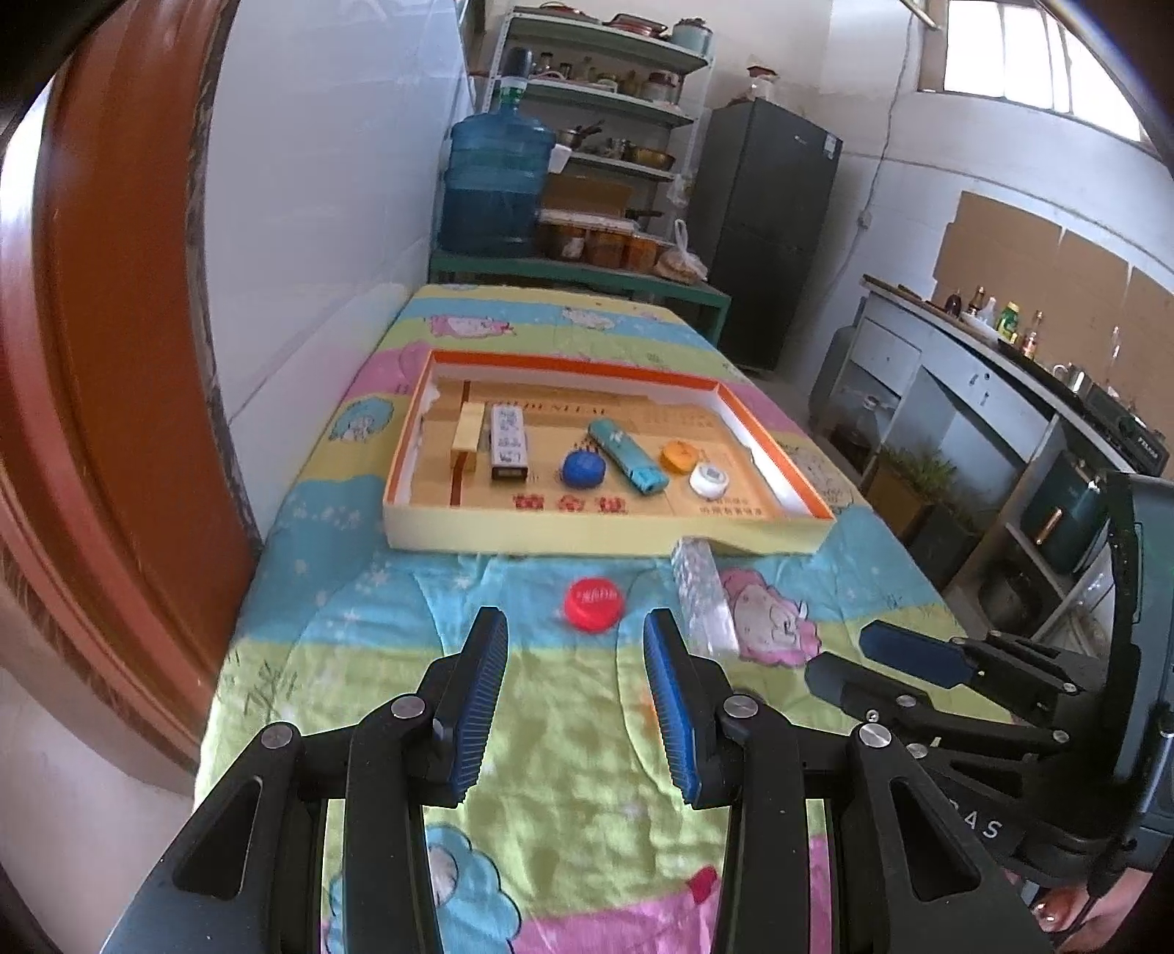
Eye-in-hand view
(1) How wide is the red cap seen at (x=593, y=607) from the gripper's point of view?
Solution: It measures about 31mm.
